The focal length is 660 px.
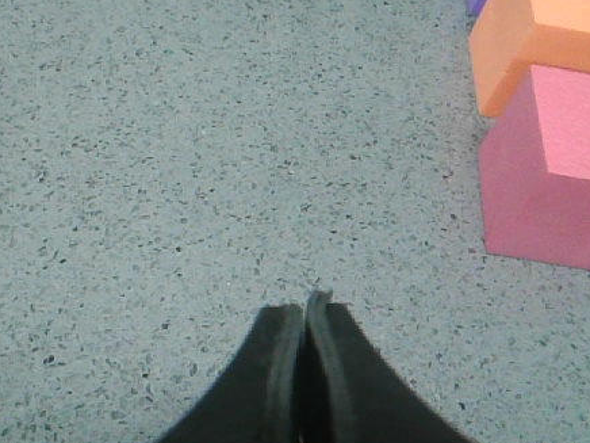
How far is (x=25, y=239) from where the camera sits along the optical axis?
0.257 meters

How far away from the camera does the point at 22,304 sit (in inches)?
9.56

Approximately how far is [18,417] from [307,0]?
253 mm

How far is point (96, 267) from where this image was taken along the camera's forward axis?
0.836 ft

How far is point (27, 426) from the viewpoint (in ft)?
0.724

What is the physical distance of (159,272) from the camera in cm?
25.8

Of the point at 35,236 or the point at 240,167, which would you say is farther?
the point at 240,167

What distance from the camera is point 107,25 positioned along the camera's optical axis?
0.328 meters

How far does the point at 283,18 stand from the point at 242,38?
0.029m

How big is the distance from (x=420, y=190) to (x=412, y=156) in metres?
0.020

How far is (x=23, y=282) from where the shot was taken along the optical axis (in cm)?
24.7

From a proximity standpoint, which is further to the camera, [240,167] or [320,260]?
[240,167]

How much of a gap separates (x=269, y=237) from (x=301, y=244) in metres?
0.013

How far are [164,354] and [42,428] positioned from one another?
45 mm

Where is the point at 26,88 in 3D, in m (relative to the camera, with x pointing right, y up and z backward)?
(-0.120, 0.059, -0.298)

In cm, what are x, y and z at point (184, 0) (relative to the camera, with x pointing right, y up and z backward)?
(-5.8, 11.6, -34.7)

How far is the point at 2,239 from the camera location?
256mm

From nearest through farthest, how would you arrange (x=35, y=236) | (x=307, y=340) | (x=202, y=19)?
1. (x=307, y=340)
2. (x=35, y=236)
3. (x=202, y=19)

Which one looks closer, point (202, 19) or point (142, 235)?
point (142, 235)

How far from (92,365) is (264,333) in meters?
0.146

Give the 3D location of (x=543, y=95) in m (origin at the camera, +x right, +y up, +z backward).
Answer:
(0.099, 0.050, -0.264)

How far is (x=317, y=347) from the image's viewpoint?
0.101 m

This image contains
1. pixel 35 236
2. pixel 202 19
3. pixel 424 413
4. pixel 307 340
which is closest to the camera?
pixel 424 413
